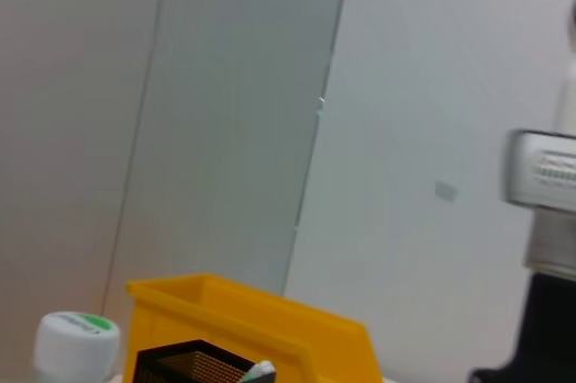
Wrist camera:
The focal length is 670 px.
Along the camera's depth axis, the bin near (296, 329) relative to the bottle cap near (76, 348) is farther.
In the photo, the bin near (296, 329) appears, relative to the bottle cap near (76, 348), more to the right.
